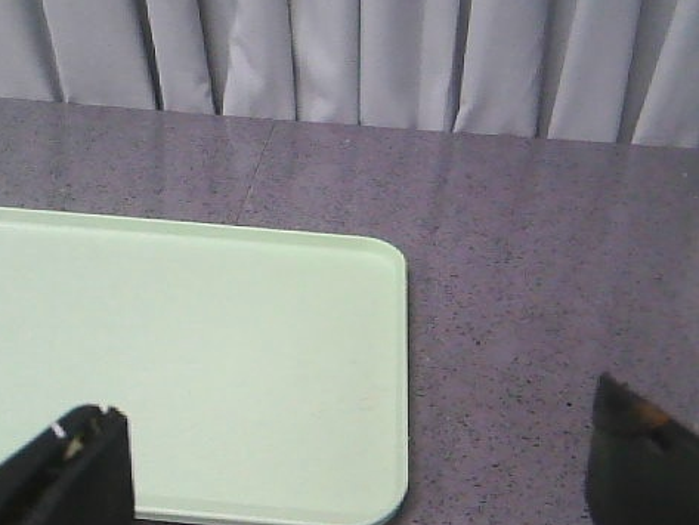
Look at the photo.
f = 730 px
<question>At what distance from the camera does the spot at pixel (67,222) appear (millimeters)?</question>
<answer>564</answer>
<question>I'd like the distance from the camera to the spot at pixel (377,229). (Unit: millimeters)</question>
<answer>596</answer>
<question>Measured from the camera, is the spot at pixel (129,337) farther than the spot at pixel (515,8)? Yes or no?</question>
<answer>No.</answer>
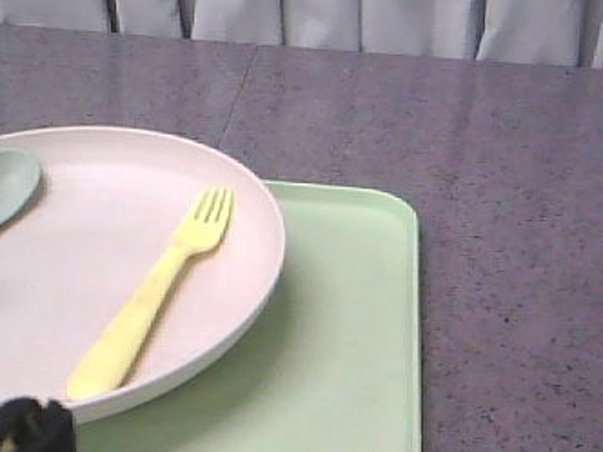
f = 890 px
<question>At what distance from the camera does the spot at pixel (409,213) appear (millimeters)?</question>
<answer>538</answer>
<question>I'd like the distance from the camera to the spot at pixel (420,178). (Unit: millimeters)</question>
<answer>595</answer>
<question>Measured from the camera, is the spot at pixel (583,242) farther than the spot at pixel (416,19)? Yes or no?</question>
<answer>No.</answer>
